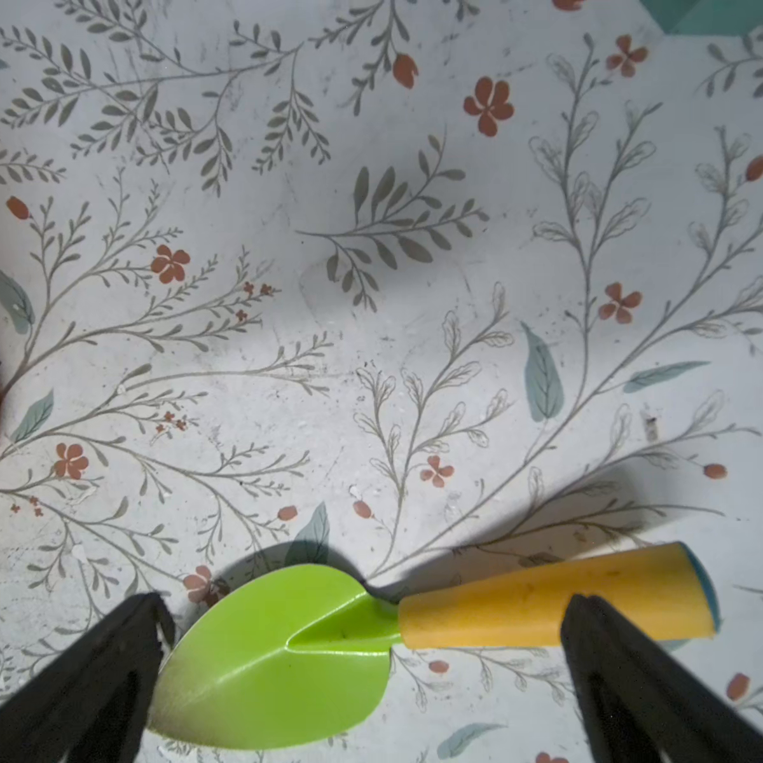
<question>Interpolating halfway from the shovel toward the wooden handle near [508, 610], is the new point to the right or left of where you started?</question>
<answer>right</answer>
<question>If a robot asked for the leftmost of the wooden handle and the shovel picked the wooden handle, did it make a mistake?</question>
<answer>yes</answer>
